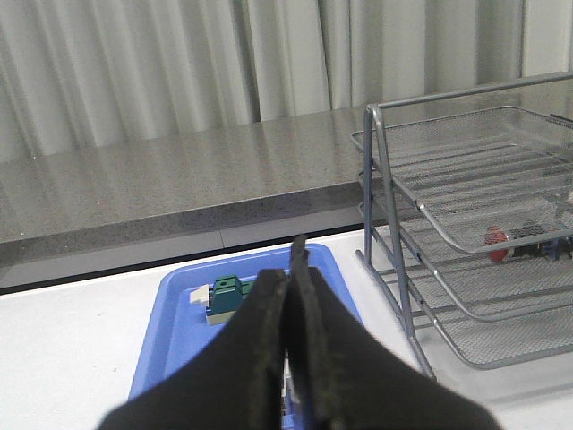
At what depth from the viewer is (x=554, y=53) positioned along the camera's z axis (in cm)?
125.3

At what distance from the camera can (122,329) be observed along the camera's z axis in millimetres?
601

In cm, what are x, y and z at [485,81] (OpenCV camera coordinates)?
(57.5, -33.4, 129.0)

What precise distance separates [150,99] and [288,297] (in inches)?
44.22

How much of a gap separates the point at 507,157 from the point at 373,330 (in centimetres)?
28.6

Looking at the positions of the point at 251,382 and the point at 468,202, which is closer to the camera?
the point at 251,382

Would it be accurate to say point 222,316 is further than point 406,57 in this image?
No

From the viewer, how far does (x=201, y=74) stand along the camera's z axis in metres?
1.15

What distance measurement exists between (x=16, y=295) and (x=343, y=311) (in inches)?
30.78

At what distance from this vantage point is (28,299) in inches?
27.46

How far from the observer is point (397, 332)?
0.53 m

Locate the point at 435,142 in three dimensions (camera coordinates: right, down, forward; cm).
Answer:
(22.2, -8.1, 66.2)

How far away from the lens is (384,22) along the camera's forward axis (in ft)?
4.01

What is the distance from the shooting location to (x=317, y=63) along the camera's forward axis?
1182 mm

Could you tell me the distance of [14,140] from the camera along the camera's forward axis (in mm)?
1190

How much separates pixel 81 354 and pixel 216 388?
1.938 ft

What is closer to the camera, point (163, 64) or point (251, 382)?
point (251, 382)
